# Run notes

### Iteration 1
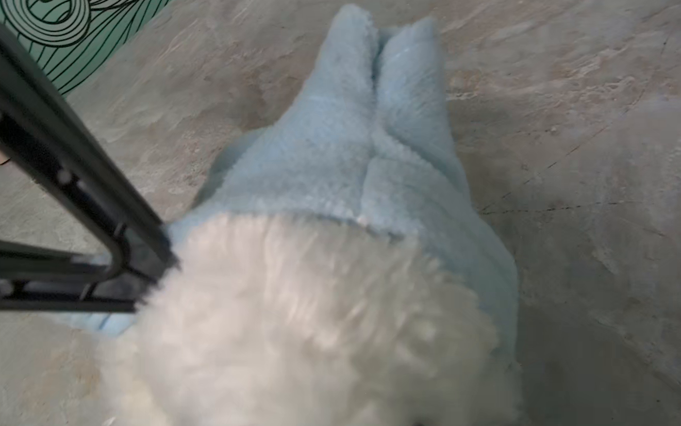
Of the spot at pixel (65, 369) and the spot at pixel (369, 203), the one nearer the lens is the spot at pixel (369, 203).
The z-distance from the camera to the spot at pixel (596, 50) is 24.8 cm.
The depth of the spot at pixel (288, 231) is 6.5 cm.
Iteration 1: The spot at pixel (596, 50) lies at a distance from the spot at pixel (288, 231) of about 28.2 cm.

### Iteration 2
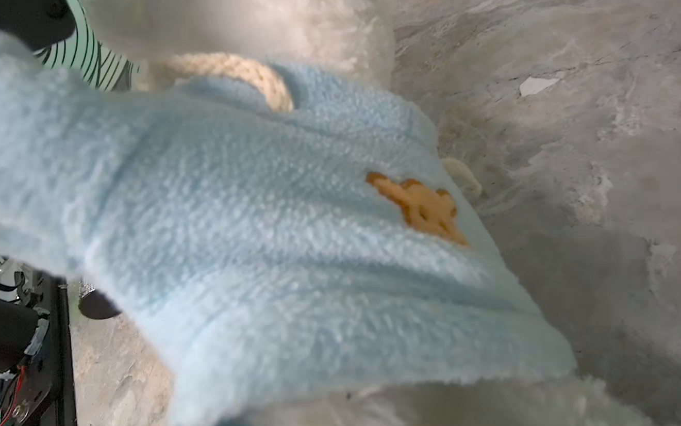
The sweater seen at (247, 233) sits 5.9 cm from the camera.
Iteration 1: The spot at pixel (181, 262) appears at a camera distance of 7.9 cm.
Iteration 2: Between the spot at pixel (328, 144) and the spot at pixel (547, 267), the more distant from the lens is the spot at pixel (547, 267).
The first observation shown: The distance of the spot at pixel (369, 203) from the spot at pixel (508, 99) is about 22.2 cm.
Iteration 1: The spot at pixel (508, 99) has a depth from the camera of 24.8 cm.
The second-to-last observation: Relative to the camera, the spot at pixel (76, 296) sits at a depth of 7.7 cm.
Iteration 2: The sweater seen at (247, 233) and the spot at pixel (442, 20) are 31.2 cm apart.
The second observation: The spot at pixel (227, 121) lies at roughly 6.8 cm from the camera.
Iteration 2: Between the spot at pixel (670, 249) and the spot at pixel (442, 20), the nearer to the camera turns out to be the spot at pixel (670, 249).
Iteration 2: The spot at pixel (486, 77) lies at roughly 24.9 cm from the camera.
